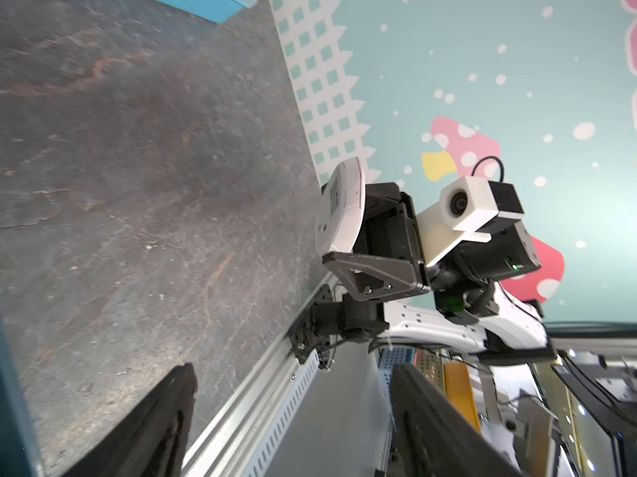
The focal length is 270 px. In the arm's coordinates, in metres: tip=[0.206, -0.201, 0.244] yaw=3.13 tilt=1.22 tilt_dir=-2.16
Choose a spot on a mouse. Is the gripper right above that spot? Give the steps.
Mouse: at (340, 206)
Where the gripper would land: (46, 371)
Gap right in the picture ≈ 0.084 m
Gap up in the picture ≈ 0.110 m
Picture right, in the arm's axes = (cos(yaw), sin(yaw)) = (cos(3.13), sin(3.13)) = (-1.000, 0.012)
Picture up, in the arm's axes = (-sin(yaw), cos(yaw)) = (-0.012, -1.000)
Move = gap right × picture right + gap up × picture up = 0.084 × (-1.000, 0.012) + 0.110 × (-0.012, -1.000) = (-0.085, -0.109) m
Goal = tip + move = (0.206, -0.201) + (-0.085, -0.109) = (0.121, -0.310) m
Length of the move = √((-0.085)² + (-0.109)²) = 0.138 m
Lined up (within 0.02 m)? 0.138 ≥ 0.02, so no
